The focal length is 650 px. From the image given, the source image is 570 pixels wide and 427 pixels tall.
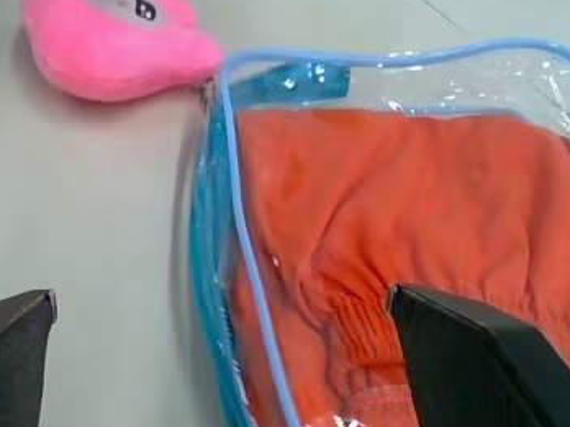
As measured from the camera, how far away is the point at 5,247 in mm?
243

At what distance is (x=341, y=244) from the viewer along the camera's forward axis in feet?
0.792

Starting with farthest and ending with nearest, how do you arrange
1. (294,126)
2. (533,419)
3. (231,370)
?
(294,126)
(231,370)
(533,419)

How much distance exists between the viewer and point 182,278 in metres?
0.248

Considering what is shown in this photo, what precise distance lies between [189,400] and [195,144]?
12.9cm

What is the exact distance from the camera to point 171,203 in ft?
0.897

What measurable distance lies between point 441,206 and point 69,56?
6.92 inches

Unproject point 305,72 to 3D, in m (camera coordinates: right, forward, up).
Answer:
(0.009, 0.323, 0.068)

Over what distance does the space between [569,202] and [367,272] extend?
0.099 meters

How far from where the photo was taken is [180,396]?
21.4 cm

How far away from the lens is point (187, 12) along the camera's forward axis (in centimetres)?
33.9

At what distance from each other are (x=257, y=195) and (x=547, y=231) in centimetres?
11.3

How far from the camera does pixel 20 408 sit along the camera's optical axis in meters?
0.078

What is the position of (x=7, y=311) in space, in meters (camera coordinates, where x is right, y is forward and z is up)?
(-0.037, 0.083, -0.013)

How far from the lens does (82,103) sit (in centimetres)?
30.6

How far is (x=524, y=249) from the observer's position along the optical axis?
0.255m

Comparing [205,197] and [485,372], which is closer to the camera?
[485,372]

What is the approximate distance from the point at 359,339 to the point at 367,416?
0.026 m

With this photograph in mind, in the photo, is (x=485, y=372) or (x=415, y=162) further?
(x=415, y=162)

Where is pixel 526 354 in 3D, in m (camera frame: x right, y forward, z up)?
(0.026, 0.075, -0.016)

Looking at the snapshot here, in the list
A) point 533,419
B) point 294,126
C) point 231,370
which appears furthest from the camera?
point 294,126

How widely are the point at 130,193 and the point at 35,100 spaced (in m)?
0.077

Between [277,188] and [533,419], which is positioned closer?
[533,419]
